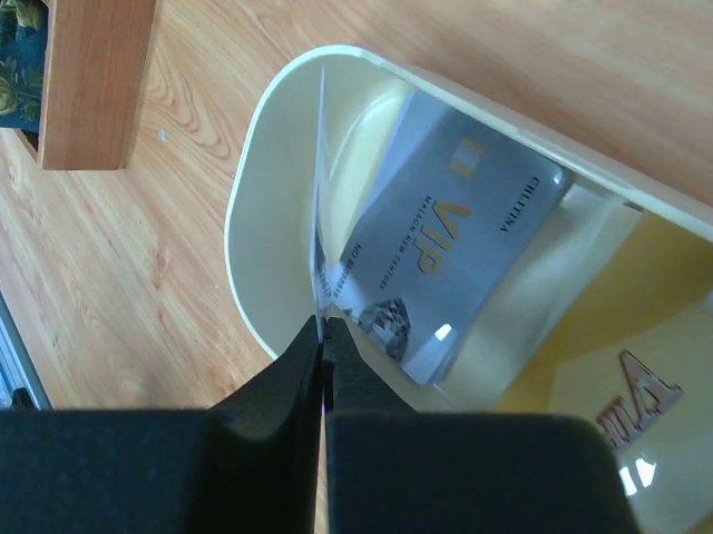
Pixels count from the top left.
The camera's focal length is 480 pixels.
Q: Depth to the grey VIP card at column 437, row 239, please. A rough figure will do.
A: 15cm
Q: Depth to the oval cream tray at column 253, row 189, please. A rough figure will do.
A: 17cm
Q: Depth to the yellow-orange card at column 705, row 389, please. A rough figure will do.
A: 12cm
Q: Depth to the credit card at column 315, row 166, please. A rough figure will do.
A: 18cm
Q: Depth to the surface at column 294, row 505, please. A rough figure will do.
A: 6cm
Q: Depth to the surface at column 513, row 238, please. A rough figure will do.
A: 14cm
